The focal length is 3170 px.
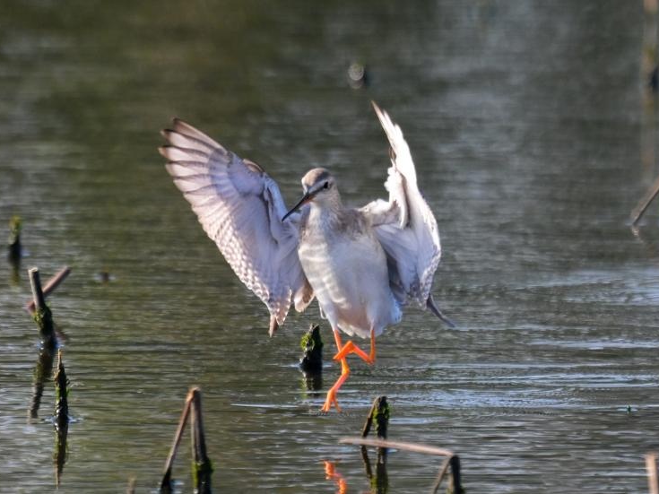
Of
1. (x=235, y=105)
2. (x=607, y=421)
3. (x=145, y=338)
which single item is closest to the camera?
(x=607, y=421)

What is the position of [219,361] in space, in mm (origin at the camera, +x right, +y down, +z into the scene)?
(-784, 816, 22540)

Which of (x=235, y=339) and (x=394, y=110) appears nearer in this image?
(x=235, y=339)

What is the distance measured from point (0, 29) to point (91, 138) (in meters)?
18.1

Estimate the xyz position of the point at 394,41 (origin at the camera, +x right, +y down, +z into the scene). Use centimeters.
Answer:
(118, -369, 5708)

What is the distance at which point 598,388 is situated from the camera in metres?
21.1

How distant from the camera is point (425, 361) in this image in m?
22.7

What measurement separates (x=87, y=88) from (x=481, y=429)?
2804 cm

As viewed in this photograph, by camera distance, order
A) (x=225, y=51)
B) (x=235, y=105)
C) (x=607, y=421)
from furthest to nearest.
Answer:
(x=225, y=51) > (x=235, y=105) > (x=607, y=421)

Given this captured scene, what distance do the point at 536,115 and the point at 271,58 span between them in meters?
10.0

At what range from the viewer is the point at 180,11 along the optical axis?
207ft

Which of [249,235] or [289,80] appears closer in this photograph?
[249,235]

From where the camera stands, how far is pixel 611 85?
49.7 m

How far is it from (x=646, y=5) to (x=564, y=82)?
7805 mm

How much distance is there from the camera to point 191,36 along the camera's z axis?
57913 mm

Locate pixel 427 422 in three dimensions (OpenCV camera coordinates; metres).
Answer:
(0.61, 1.09, 19.65)

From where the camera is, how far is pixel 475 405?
20371 millimetres

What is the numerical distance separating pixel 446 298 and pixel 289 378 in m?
4.66

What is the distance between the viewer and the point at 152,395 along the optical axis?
2079 centimetres

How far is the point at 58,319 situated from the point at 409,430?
20.6 feet

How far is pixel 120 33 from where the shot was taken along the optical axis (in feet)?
190

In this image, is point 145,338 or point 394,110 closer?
point 145,338

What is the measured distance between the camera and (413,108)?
44172 millimetres
